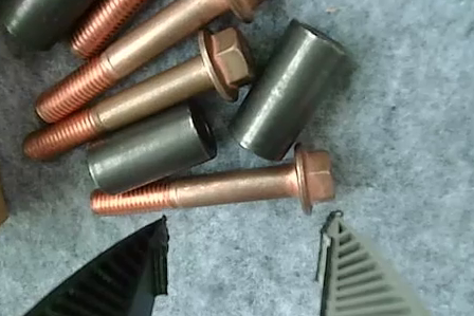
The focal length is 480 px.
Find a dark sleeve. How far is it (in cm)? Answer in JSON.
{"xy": [151, 150], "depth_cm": 13.2}
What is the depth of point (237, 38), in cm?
12.0
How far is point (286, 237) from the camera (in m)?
0.153
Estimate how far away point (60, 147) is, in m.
0.146
